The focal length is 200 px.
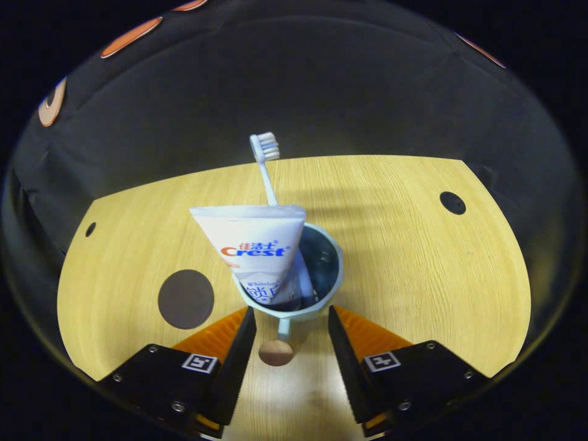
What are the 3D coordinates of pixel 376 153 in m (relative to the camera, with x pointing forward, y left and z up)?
(0.330, -0.158, 0.145)

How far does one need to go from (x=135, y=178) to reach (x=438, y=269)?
1.947ft

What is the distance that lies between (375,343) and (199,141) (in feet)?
1.175

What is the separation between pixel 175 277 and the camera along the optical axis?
22.6cm

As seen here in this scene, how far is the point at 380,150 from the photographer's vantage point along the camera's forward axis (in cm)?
32.0

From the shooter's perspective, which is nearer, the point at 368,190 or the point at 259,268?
the point at 259,268

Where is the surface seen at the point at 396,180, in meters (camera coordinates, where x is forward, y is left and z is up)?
(0.298, -0.176, 0.077)

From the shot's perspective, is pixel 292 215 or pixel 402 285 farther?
pixel 402 285

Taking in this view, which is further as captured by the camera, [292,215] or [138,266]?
[138,266]

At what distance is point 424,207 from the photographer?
26.3cm

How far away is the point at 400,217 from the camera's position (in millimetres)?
256

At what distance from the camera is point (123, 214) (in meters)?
0.314

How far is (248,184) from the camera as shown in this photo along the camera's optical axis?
0.318 m

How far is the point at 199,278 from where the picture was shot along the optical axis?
0.736 ft

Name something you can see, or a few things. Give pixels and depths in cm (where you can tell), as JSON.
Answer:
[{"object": "dark round coaster", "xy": [186, 299], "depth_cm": 20.7}, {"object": "white toothpaste tube", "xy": [256, 248], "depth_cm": 7.7}, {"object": "pale blue cup", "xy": [323, 278]}, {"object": "wooden desktop", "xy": [422, 276], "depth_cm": 20.1}, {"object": "white toothbrush", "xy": [264, 160]}]

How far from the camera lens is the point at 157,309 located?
0.645 feet

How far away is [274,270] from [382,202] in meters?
0.241

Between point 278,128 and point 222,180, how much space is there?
142mm
